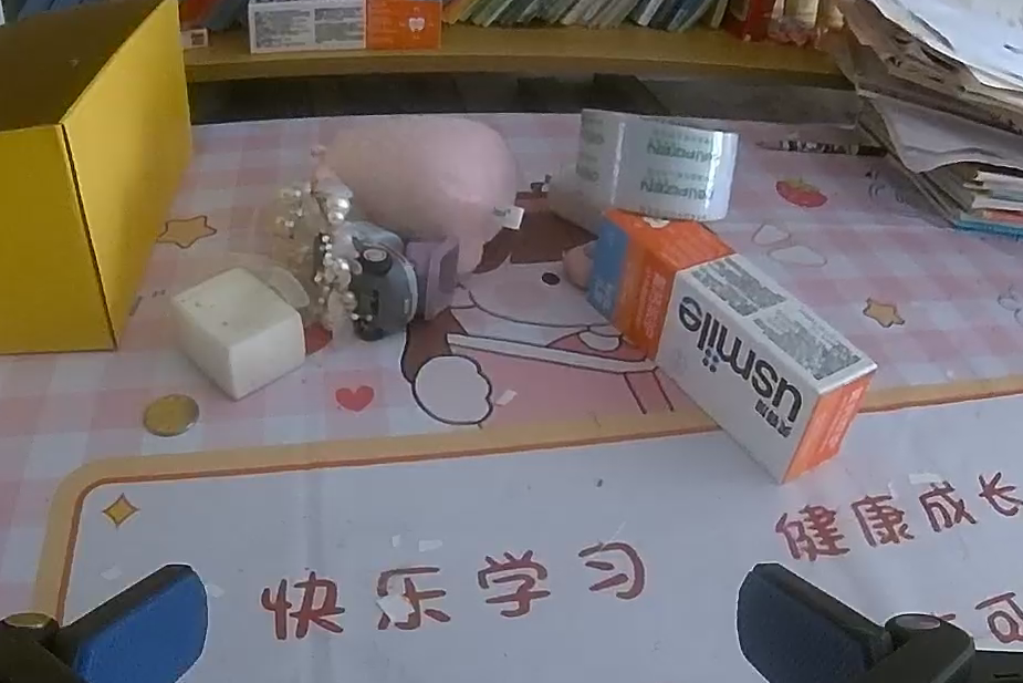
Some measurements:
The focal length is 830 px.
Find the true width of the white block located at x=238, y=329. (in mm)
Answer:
52 mm
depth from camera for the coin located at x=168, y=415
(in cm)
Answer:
34.4 cm
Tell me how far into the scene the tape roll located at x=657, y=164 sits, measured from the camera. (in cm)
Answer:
37.7 cm
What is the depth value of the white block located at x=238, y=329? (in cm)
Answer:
34.7 cm
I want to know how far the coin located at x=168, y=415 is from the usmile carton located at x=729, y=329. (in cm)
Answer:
24.2 cm
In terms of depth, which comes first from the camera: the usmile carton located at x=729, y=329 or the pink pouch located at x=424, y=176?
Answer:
the usmile carton
